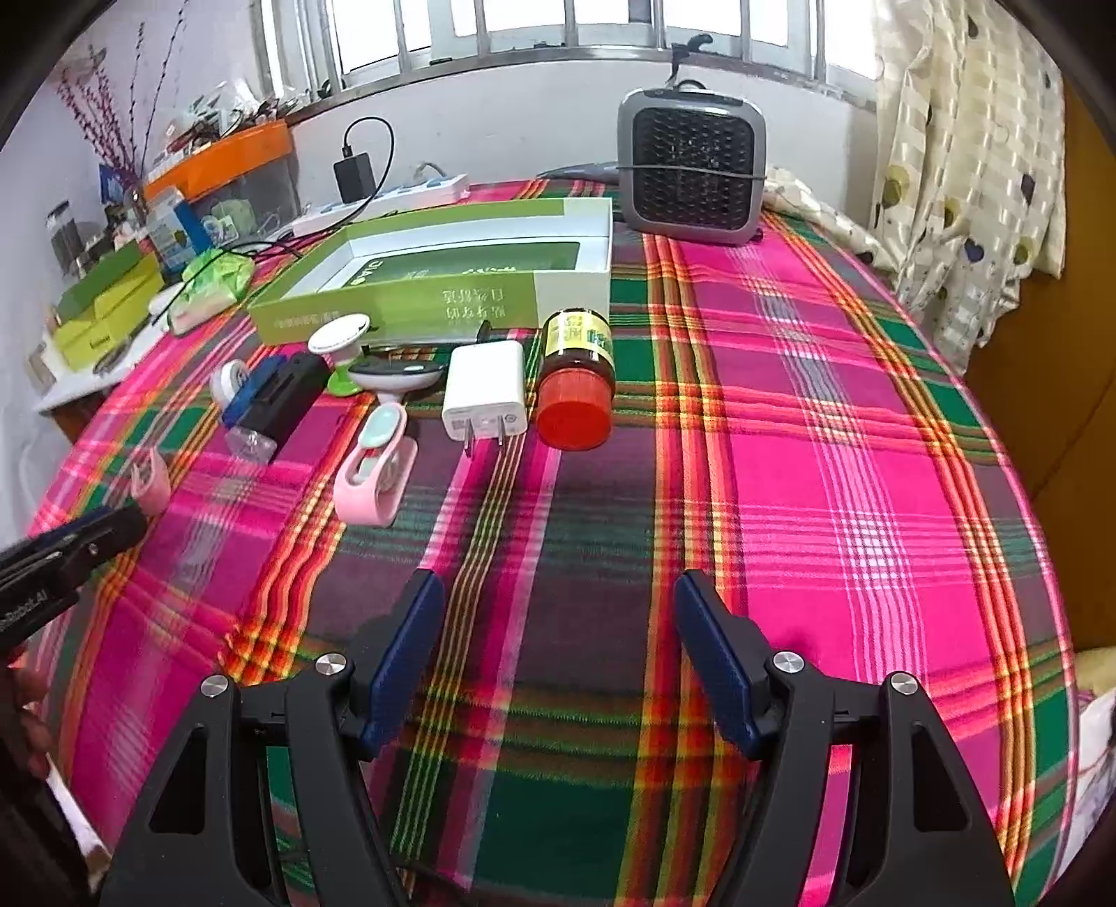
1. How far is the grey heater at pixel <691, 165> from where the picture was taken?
Approximately 25.1 centimeters
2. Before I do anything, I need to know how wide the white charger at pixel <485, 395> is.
Approximately 3.2 centimeters
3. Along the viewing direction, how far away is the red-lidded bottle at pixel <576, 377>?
Approximately 14.9 centimeters
